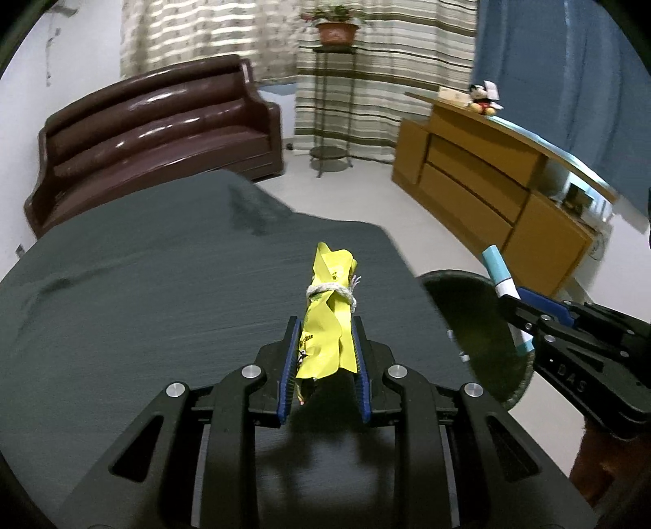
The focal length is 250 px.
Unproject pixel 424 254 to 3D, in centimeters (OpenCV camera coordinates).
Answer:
(47.7, -4.2, 115.7)

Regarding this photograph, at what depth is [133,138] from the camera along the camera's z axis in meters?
1.234

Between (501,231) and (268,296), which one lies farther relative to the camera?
(501,231)

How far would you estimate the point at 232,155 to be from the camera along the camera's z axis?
1416mm

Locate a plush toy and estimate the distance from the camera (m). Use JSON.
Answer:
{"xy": [482, 99], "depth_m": 0.914}

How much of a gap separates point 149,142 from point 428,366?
78.98 inches

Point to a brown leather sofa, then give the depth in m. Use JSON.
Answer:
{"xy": [163, 130], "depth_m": 1.340}

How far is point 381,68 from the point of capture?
1429mm

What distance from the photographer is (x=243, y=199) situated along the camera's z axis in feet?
1.231

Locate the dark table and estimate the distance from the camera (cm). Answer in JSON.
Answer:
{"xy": [142, 305], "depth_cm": 18.5}

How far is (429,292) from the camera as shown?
14.76 inches

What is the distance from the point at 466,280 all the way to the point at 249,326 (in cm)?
34.3

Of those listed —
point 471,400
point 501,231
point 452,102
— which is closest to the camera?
point 471,400

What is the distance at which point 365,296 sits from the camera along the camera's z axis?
0.677ft

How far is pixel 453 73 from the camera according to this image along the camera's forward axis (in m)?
1.265

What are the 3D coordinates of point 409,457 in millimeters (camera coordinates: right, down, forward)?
(20, 46, 44)

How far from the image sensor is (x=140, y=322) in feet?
0.564

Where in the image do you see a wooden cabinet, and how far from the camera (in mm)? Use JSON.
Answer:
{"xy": [488, 175], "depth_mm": 910}

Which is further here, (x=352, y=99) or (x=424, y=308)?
(x=352, y=99)

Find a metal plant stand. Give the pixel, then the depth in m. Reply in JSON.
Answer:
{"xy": [331, 152], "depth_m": 1.756}

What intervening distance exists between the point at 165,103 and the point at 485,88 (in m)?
2.099

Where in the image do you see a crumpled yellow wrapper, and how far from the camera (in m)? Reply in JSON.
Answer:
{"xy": [327, 313], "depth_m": 0.113}

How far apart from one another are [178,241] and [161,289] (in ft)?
0.346
